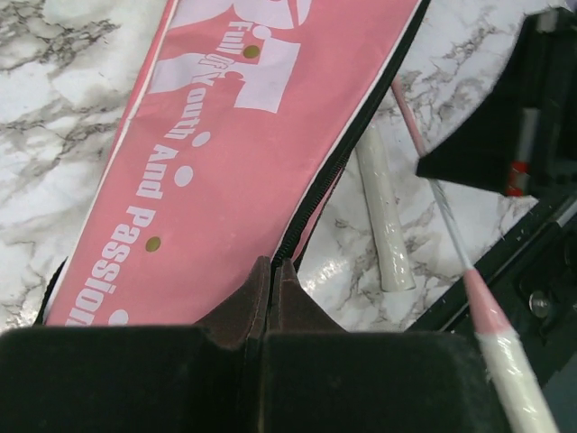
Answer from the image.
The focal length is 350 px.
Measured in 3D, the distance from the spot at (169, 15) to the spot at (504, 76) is 23.5 centimetres.
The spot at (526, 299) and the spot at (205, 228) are 38.4 centimetres apart.
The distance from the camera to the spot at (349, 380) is 3.1 centimetres.
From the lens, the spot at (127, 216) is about 19.5 centimetres away.
